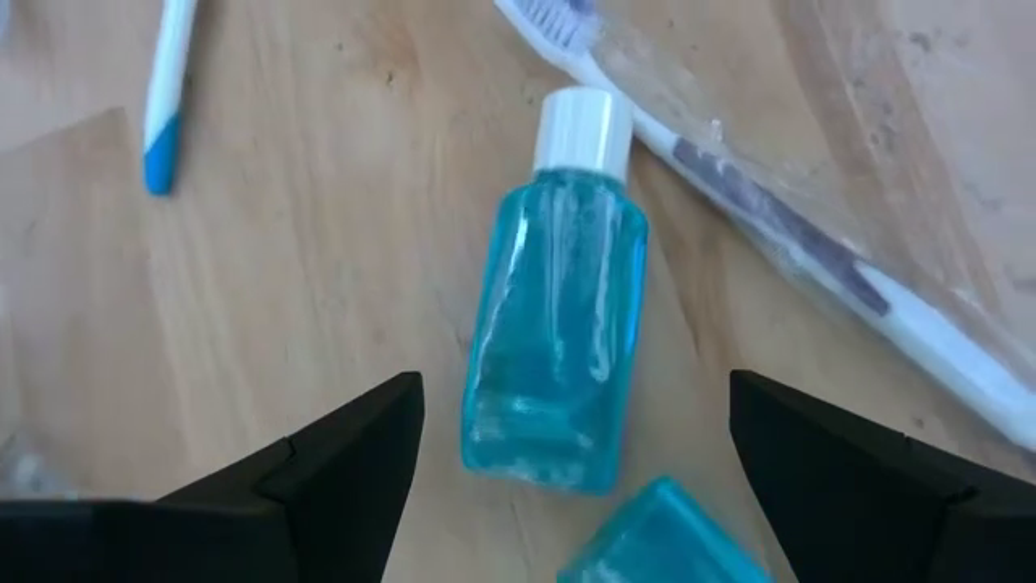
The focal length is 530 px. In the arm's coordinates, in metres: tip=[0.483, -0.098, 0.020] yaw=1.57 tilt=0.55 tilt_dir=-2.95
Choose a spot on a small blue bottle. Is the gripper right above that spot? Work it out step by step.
Small blue bottle: at (559, 310)
Where the gripper would land: (571, 388)
Error right in the image ≈ -0.002 m
Error up in the image ≈ 0.017 m
Image right, in the arm's axes = (cos(yaw), sin(yaw)) = (cos(1.57), sin(1.57)) = (0.001, 1.000)
Image up, in the arm's axes = (-sin(yaw), cos(yaw)) = (-1.000, 0.001)
Move = error right * image right + error up * image up = -0.002 * (0.001, 1.000) + 0.017 * (-1.000, 0.001) = (-0.017, -0.002) m
New position = tip + move = (0.483, -0.098) + (-0.017, -0.002) = (0.466, -0.100) m
Distance to move = sqrt((-0.017)^2 + (-0.002)^2) = 0.017 m
Lined up (within 0.02 m)? 0.017 < 0.02, so yes
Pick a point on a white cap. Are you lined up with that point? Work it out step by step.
White cap: at (585, 138)
Where the gripper would land: (571, 388)
Error right in the image ≈ 0.005 m
Error up in the image ≈ 0.058 m
Image right, in the arm's axes = (cos(yaw), sin(yaw)) = (cos(1.57), sin(1.57)) = (0.001, 1.000)
Image up, in the arm's axes = (-sin(yaw), cos(yaw)) = (-1.000, 0.001)
Move = error right * image right + error up * image up = 0.005 * (0.001, 1.000) + 0.058 * (-1.000, 0.001) = (-0.058, 0.005) m
New position = tip + move = (0.483, -0.098) + (-0.058, 0.005) = (0.425, -0.093) m
Distance to move = sqrt((-0.058)^2 + 0.005^2) = 0.058 m
Lined up (within 0.02 m)? 0.058 >= 0.02, so no
